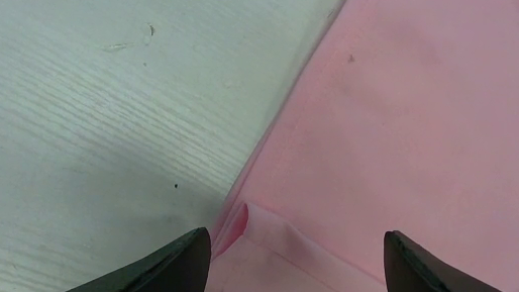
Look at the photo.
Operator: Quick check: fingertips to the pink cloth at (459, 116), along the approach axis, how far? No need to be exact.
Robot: 4 inches.
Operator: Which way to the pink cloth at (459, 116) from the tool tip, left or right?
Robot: Right.
